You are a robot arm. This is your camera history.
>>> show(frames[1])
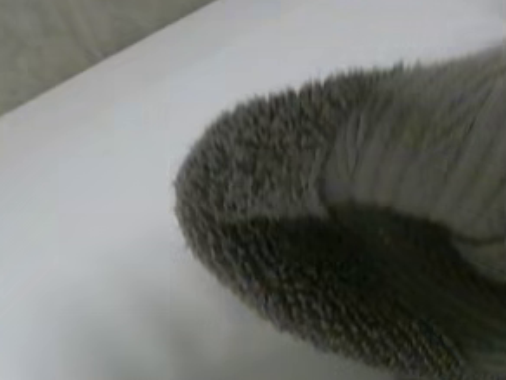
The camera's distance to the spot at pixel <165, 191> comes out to 37 centimeters.
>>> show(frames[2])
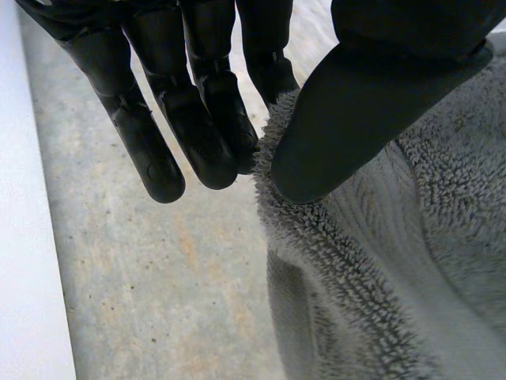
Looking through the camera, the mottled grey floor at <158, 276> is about 52 centimeters away.
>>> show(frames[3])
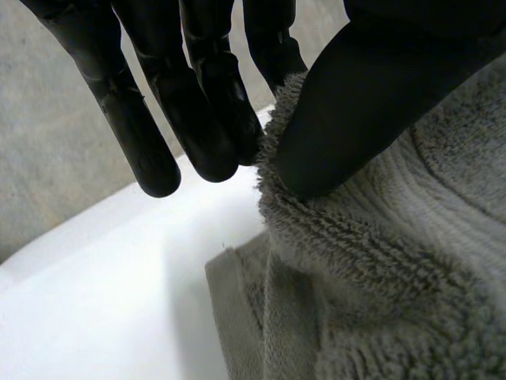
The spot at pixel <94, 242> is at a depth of 34 centimeters.
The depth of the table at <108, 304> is 22 centimeters.
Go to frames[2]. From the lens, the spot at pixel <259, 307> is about 50 centimeters away.
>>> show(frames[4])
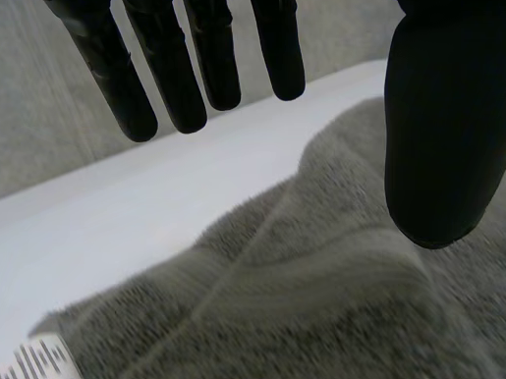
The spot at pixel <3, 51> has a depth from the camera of 54 centimeters.
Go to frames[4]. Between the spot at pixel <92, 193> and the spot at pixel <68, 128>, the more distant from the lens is the spot at pixel <68, 128>.
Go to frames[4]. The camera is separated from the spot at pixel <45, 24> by 55 centimeters.
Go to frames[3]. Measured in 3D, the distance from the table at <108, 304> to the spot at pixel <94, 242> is 14 centimeters.
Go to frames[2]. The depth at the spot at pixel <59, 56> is 72 centimeters.
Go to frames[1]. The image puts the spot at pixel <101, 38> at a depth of 66 centimeters.
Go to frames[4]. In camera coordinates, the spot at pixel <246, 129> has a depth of 59 centimeters.
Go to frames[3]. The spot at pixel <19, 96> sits 43 centimeters from the camera.
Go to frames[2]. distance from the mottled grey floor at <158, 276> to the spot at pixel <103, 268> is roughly 10 centimeters
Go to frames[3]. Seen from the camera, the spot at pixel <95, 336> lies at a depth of 19 centimeters.
